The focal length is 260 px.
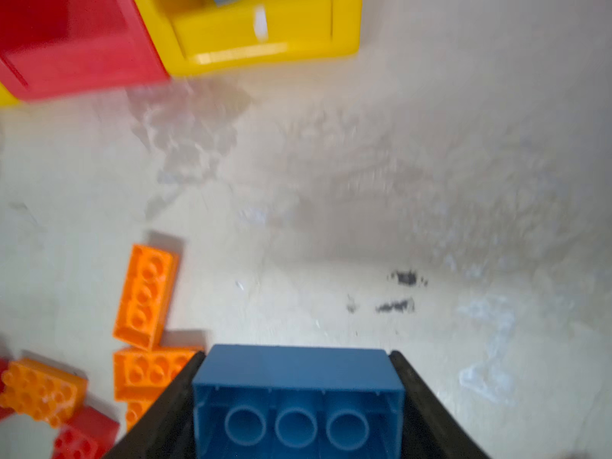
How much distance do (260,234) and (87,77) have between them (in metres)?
0.152

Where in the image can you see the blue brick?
(297, 397)

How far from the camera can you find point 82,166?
20.1cm

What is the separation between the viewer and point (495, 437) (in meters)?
0.159

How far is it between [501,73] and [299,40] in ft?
0.417

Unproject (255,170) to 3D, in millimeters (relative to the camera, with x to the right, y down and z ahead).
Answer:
(-37, -40, 182)

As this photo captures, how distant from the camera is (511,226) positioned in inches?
6.36

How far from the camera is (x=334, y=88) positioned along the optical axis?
0.583ft

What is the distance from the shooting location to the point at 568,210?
0.158 meters

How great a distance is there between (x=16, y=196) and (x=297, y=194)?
24.2cm

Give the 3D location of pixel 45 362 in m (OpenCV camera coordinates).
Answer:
(-0.209, 0.100, 0.199)

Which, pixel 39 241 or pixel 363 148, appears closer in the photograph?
pixel 363 148

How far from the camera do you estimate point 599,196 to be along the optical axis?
157mm

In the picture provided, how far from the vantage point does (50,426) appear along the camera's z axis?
19.7cm

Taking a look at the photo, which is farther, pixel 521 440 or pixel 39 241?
pixel 39 241

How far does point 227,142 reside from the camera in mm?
186

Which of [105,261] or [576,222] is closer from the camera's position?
[576,222]

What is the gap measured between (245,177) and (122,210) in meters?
0.102
